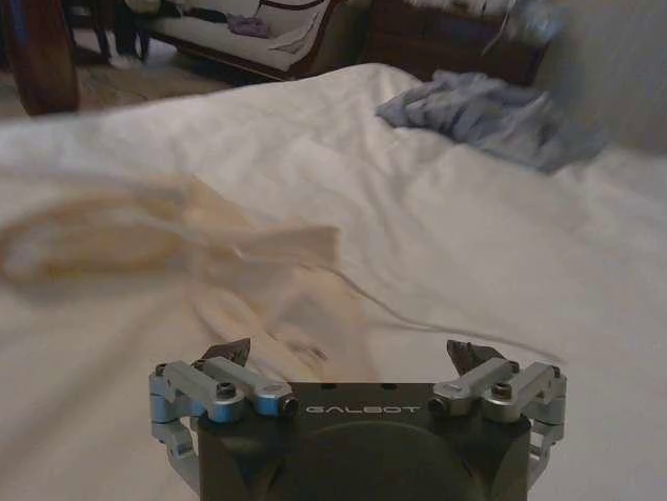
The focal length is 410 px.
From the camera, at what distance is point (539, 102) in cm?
99.7

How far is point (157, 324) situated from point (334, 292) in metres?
0.144

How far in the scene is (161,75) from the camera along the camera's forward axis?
10.890 ft

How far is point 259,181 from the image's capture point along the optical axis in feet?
1.824

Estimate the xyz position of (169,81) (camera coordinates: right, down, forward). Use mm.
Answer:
(-1291, -1336, 3226)

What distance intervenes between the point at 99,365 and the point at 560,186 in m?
0.844

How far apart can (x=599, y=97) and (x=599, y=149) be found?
215.1cm

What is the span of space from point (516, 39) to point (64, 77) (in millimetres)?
2564

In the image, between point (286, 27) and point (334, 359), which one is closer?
point (334, 359)

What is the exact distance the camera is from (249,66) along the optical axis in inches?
121.98

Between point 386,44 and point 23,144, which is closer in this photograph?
point 23,144

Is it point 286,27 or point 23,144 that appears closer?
point 23,144

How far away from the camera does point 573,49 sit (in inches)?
110.34

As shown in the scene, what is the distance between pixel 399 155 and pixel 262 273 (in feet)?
1.495

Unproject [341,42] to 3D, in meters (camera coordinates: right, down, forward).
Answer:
(0.058, -1.504, 2.971)

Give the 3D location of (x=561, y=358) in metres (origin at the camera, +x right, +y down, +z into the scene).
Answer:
(0.209, 0.099, 0.376)

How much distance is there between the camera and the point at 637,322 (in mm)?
442

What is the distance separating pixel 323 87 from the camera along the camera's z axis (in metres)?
1.119

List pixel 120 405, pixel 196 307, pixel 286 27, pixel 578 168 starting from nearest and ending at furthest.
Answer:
pixel 120 405
pixel 196 307
pixel 578 168
pixel 286 27

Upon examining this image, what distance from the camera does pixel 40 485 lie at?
0.221 meters

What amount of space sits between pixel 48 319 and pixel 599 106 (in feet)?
11.366

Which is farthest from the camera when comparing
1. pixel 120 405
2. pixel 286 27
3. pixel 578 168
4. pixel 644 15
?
pixel 286 27

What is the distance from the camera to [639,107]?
278.1 centimetres
